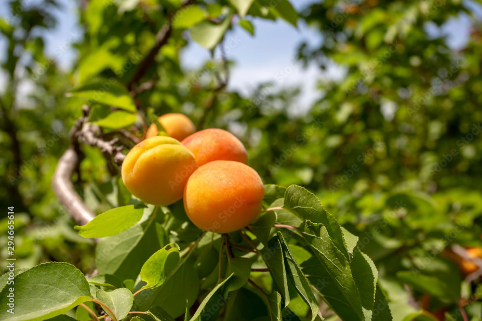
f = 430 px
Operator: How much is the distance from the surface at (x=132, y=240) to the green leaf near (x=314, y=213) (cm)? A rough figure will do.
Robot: Roughly 13 cm.
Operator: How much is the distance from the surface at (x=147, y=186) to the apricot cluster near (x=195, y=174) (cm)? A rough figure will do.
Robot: Roughly 3 cm.
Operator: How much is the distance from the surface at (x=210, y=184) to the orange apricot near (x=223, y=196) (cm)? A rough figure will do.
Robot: Roughly 1 cm.
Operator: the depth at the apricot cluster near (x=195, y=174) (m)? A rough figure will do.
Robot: About 0.26 m.
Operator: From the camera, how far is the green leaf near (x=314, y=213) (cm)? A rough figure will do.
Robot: It's about 24 cm away.
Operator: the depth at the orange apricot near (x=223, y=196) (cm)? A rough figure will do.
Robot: I'd say 25 cm.
